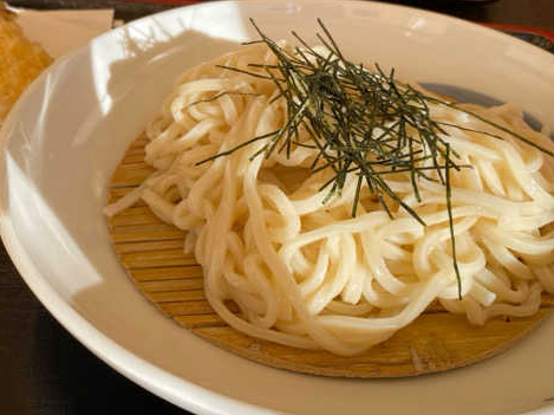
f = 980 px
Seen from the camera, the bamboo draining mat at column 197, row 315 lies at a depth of 40 centimetres.
